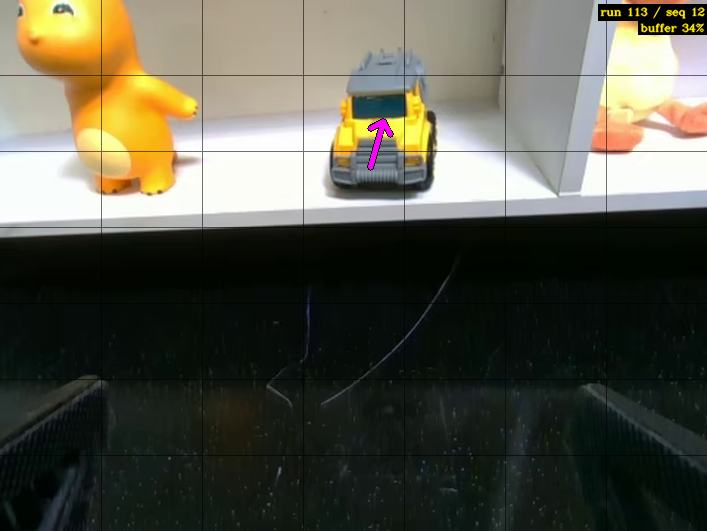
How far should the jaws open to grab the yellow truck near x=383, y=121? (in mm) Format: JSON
{"result_mm": 64}
